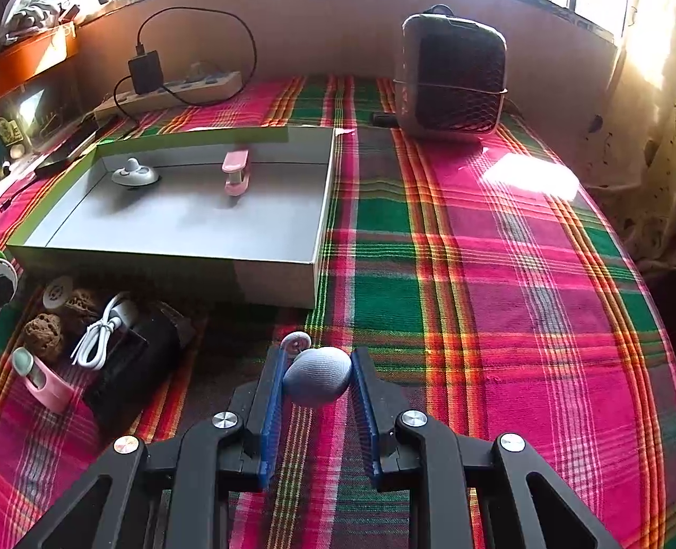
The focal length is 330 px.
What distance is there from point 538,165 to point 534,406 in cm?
27.6

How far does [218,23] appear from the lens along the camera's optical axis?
0.40 metres

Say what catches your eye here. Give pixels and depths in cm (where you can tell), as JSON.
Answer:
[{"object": "small heater", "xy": [450, 78], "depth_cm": 25.1}, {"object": "plaid cloth", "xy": [476, 290], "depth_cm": 18.1}, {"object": "pink-and-mint clip", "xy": [41, 381]}]

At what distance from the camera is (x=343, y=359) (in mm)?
109

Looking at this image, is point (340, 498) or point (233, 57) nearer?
point (340, 498)

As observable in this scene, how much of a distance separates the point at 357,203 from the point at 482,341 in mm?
128

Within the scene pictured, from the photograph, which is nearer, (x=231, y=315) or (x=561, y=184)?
(x=231, y=315)

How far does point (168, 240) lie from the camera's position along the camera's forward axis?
7.91 inches

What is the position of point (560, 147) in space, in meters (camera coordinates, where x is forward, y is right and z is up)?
(0.504, 0.448, 0.249)

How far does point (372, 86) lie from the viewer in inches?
17.21

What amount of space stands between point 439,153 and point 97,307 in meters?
0.30

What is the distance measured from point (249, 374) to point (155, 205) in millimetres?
167

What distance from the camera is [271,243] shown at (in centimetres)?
20.0

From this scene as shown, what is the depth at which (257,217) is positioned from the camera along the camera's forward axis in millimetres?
216

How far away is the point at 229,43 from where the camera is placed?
42.9 cm

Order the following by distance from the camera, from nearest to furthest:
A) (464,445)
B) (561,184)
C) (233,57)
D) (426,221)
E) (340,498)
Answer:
(464,445) < (340,498) < (426,221) < (561,184) < (233,57)

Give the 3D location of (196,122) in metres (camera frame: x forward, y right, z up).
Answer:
(0.339, -0.170, 0.186)

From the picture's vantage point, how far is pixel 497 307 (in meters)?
0.17
